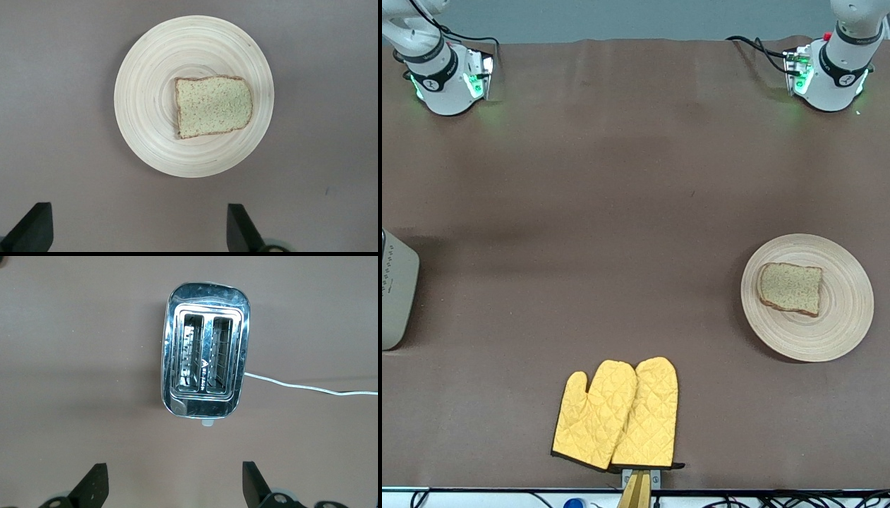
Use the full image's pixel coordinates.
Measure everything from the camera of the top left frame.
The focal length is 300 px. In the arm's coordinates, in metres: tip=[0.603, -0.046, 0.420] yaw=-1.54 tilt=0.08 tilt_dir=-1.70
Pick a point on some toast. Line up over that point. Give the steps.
Toast: pixel (213, 106)
Going straight down, the gripper lands at: (137, 121)
Offset right in the image ≈ 0.145 m
Offset up in the image ≈ 0.024 m
Image right, in the arm's axes = (cos(yaw), sin(yaw)) = (cos(-1.54), sin(-1.54)) = (0.031, -1.000)
Image up, in the arm's axes = (-sin(yaw), cos(yaw)) = (1.000, 0.031)
Move = offset right × image right + offset up × image up = 0.145 × (0.031, -1.000) + 0.024 × (1.000, 0.031) = (0.028, -0.144) m
New position = tip + move = (0.603, -0.046) + (0.028, -0.144) = (0.631, -0.190) m
Length of the move = √(0.028² + (-0.144)²) = 0.147 m
Already lined up (within 0.02 m)? 0.147 ≥ 0.02, so no
